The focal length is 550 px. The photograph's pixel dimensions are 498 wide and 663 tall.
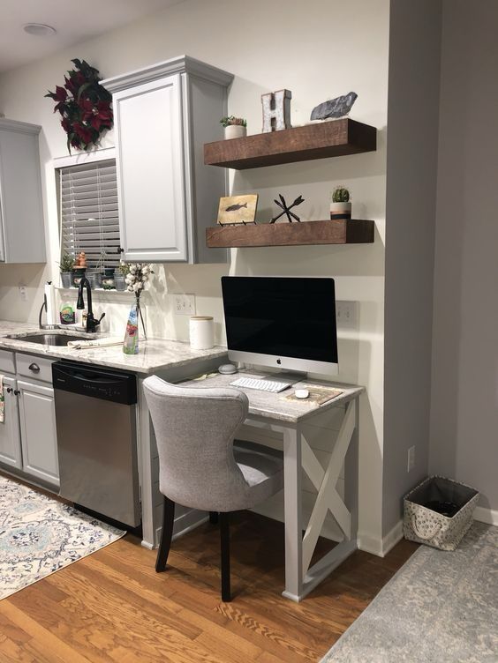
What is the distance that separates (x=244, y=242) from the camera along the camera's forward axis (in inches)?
104

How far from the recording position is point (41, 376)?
3.18m

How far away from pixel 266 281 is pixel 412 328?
0.77 m

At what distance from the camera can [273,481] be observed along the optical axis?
238 centimetres

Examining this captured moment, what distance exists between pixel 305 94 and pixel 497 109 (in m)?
0.90

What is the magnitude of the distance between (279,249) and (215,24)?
1260 millimetres

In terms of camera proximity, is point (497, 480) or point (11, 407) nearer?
point (497, 480)

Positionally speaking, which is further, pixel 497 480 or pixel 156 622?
pixel 497 480

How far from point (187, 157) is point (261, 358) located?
107 centimetres

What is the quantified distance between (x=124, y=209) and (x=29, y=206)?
4.44 feet

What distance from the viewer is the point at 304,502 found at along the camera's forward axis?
114 inches

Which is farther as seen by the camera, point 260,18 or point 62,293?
point 62,293

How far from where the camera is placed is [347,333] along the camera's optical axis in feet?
8.64

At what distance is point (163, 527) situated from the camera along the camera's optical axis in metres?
2.45

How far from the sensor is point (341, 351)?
267cm

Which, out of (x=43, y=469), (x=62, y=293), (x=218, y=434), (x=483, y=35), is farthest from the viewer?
(x=62, y=293)

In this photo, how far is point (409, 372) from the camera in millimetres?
2740

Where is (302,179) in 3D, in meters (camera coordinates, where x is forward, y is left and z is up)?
(2.69, -0.26, 0.74)

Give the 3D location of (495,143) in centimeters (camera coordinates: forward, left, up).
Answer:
(262, -117, 89)

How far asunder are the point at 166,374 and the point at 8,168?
7.30ft

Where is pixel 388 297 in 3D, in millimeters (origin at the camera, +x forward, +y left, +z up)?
(2498, -628, 154)

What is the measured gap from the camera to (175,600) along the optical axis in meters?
2.29

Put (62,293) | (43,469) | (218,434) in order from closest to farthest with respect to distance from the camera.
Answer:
(218,434), (43,469), (62,293)
